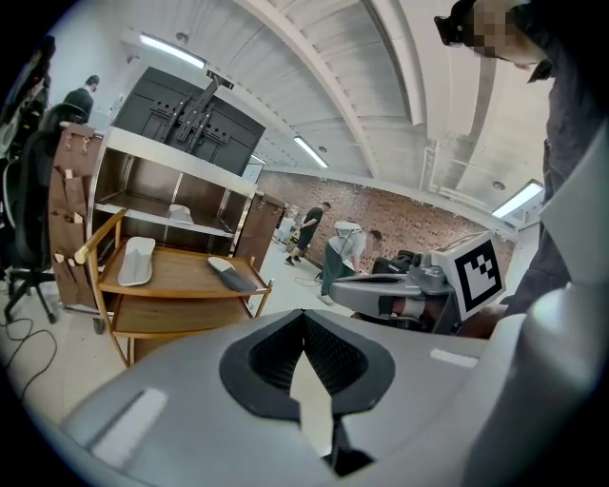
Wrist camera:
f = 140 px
[request] Ranking the spot at pixel (399,184) and the spot at pixel (347,168) by distance from the camera, which comes out farther?
[reply] spot at pixel (347,168)
[request] Ranking the spot at pixel (287,151) and the spot at pixel (402,143) by distance from the camera, which comes out farther?
[reply] spot at pixel (287,151)
[request] Ranking the spot at pixel (243,230) and the spot at pixel (297,137) by distance from the camera, which comes out farther?
[reply] spot at pixel (297,137)
[request] In this picture, how far from the camera is the spot at pixel (288,282) (meters)?
[reply] 2.36
[request] What's the 3D distance the spot at pixel (347,168) to the spot at pixel (399,184) (meters)?
[reply] 1.48
